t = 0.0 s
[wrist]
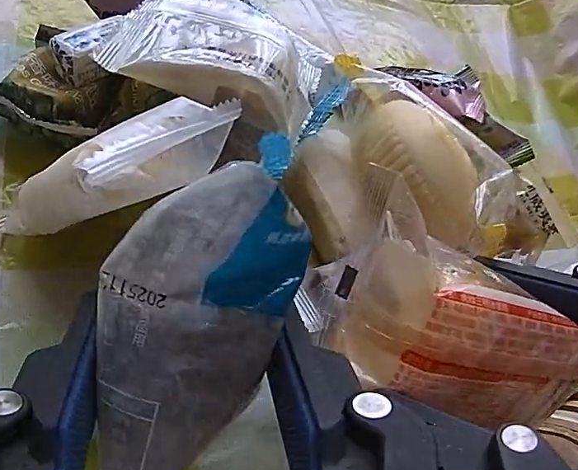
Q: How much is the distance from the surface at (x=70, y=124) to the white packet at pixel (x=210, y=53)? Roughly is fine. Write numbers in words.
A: Two inches
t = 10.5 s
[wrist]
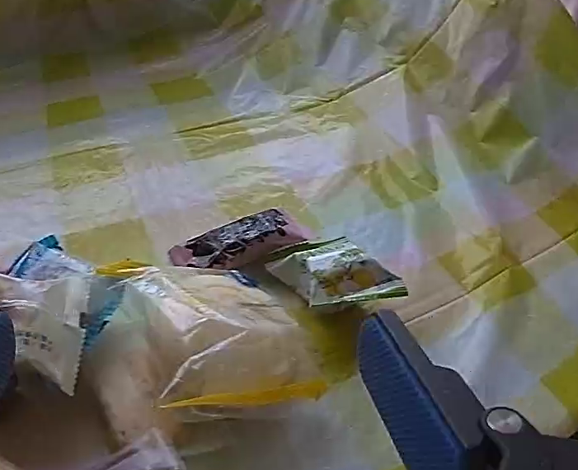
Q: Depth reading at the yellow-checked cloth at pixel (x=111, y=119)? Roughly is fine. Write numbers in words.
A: Eighteen inches
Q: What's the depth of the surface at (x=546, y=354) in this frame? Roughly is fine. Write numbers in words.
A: Eleven inches
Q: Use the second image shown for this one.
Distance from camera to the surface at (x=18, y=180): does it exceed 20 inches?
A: No
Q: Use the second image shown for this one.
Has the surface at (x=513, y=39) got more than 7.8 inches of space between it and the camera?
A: Yes
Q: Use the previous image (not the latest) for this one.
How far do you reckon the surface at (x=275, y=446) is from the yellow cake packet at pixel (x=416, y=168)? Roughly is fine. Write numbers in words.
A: Five inches
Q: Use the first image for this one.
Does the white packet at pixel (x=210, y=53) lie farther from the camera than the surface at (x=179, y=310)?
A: Yes
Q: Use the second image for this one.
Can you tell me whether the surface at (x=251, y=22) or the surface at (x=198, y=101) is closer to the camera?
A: The surface at (x=198, y=101)
